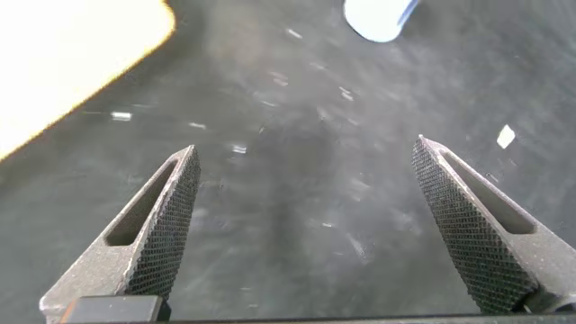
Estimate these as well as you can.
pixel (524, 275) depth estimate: 6.7 cm.
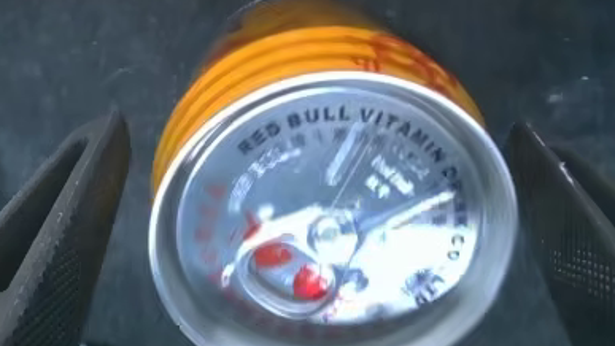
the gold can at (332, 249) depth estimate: 8.7 cm.
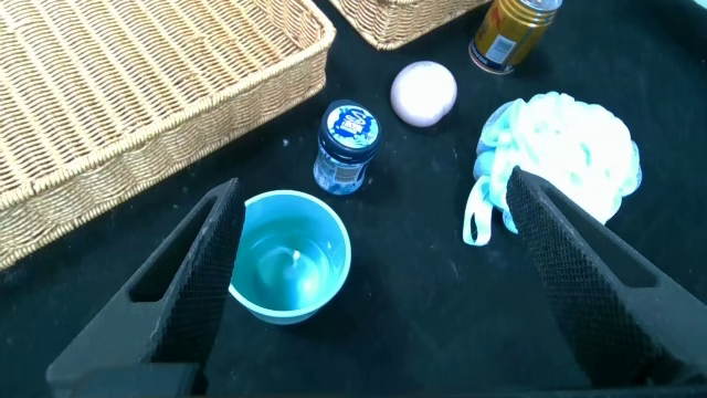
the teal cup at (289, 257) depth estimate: 29.9 cm.
